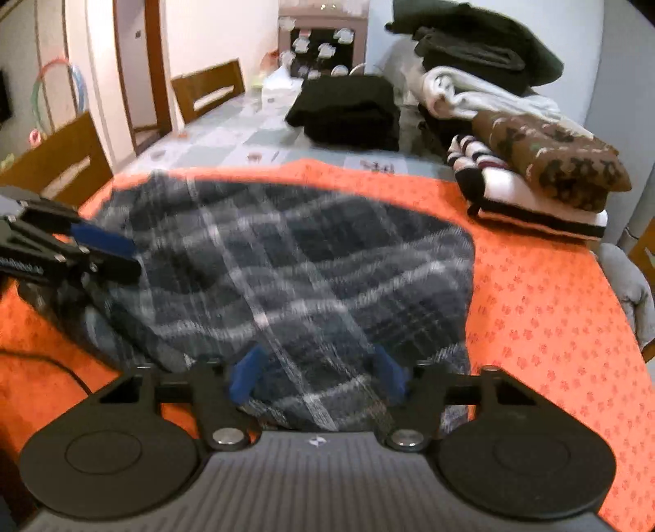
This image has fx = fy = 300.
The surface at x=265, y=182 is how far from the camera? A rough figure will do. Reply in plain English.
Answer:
The picture puts the surface at x=265, y=182 at a depth of 27 centimeters.
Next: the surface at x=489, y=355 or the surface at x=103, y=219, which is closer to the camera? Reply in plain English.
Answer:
Between the surface at x=489, y=355 and the surface at x=103, y=219, the lens is nearest to the surface at x=489, y=355.
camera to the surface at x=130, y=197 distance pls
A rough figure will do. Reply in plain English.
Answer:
Judging by eye, the surface at x=130, y=197 is 28 centimeters from the camera.
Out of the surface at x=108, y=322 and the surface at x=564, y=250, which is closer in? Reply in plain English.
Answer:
Measured from the camera, the closer of the surface at x=108, y=322 and the surface at x=564, y=250 is the surface at x=108, y=322.
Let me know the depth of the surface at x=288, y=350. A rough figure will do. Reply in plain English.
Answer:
The z-distance from the camera to the surface at x=288, y=350 is 16 centimeters.
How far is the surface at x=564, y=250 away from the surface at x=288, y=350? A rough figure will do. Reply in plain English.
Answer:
Measured in 3D, the distance from the surface at x=564, y=250 to the surface at x=288, y=350 is 40 centimeters.
